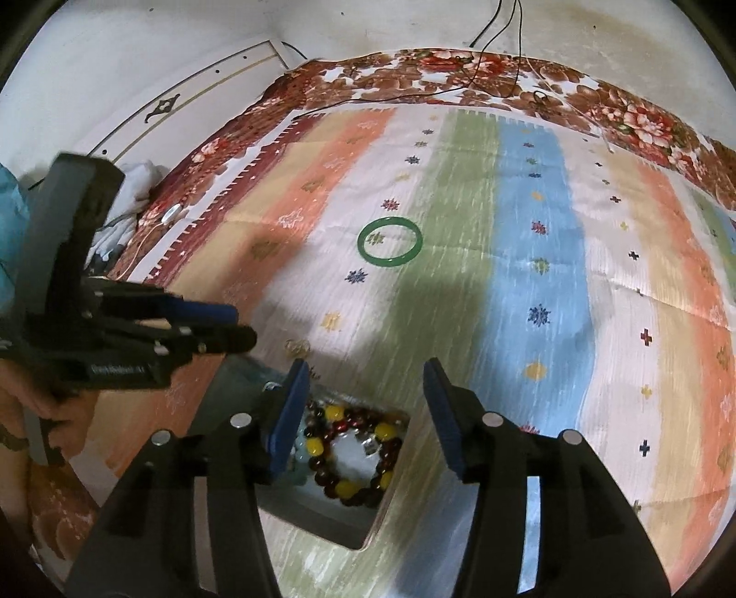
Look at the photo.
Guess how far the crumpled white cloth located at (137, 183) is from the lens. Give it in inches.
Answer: 18.3
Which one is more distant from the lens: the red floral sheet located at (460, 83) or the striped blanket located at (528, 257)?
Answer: red floral sheet
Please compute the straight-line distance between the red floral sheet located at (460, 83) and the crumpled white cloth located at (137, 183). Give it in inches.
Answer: 34.1
